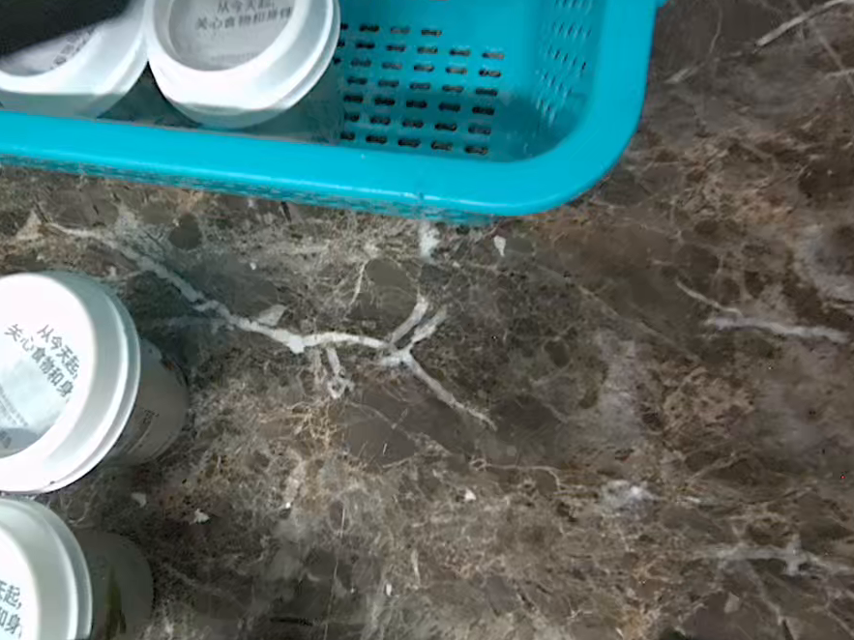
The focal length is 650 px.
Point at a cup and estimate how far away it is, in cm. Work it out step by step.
Position in the image: (50, 395)
Edge pixels: (14, 274), (77, 477)
Apparent span = sqrt((77 - 14)**2 + (477 - 274)**2) = 213 px
Actual span ~ 6.8 cm
Depth = focal length * actual span / apparent span = 650 * 6.8 / 213 = 20.8 cm
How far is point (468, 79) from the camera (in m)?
0.297
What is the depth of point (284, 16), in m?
0.240
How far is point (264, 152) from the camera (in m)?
0.185
